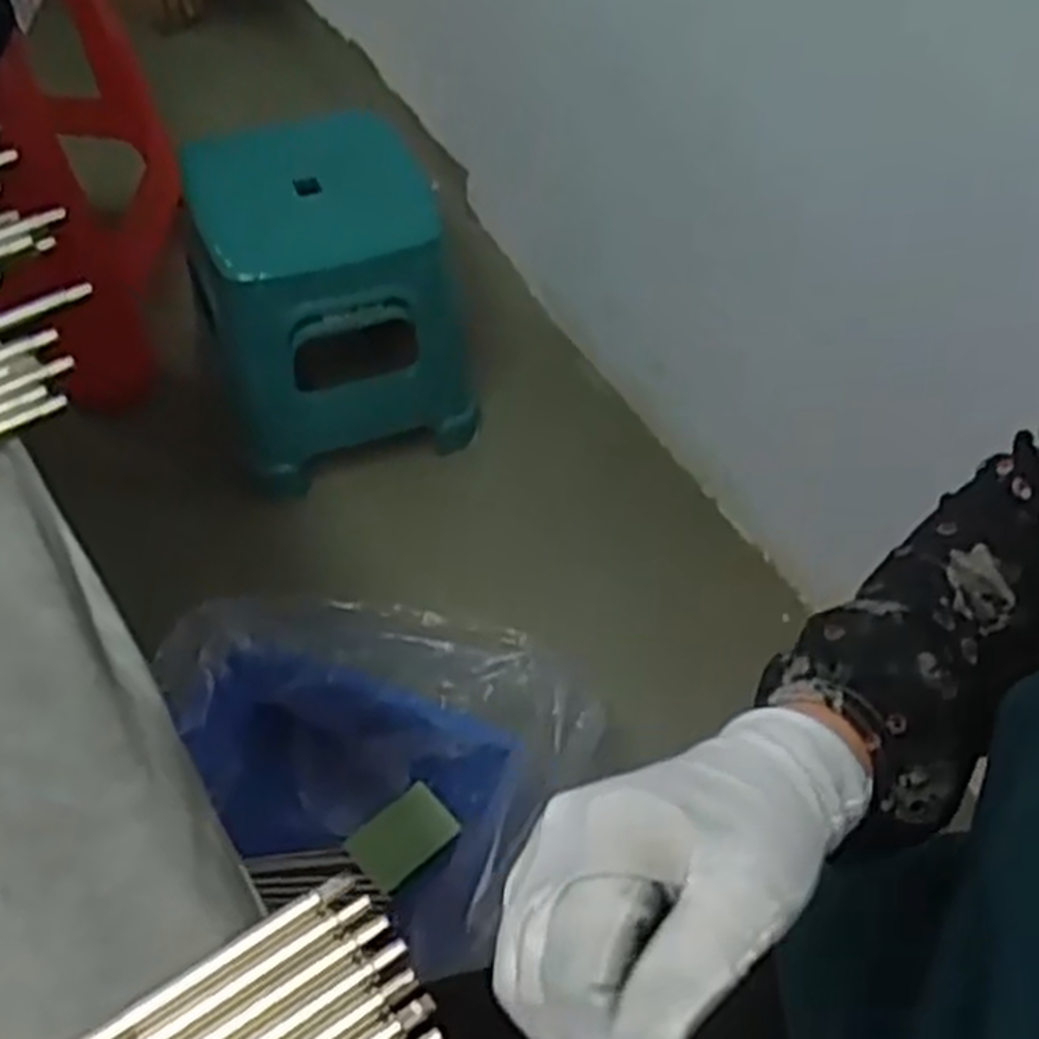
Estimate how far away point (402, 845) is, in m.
1.024
